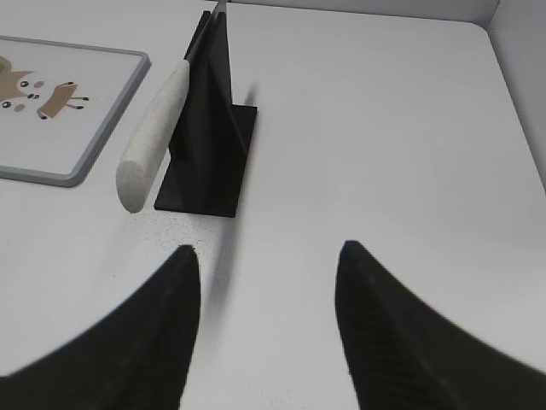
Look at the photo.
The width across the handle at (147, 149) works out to 2.1 centimetres.
